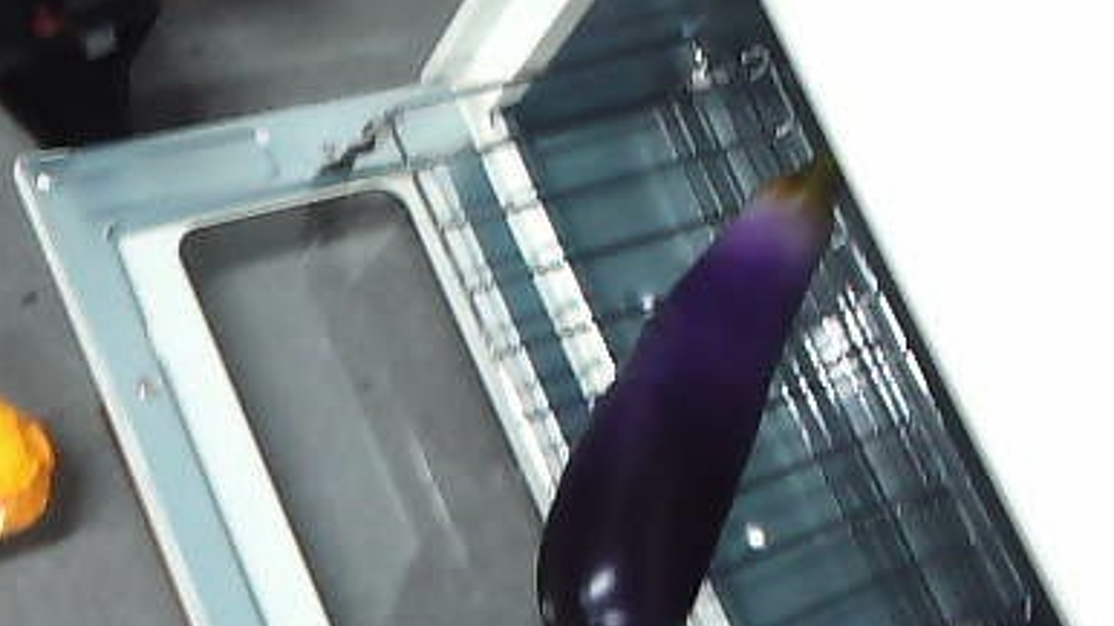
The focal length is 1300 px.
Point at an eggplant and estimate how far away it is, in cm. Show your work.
Pixel: (676, 428)
Opposite edges: (615, 379), (758, 431)
Span in the image = √((758 − 615)² + (431 − 379)²) = 152 px
Actual span ≈ 4.6 cm
Distance from the camera = focal length × actual span / span in the image = 1300 × 4.6 / 152 = 39.3 cm
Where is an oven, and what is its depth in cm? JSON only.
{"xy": [1023, 67], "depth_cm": 34.1}
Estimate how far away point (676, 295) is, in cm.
41.7
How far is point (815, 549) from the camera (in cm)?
44.5
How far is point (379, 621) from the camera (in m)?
0.466
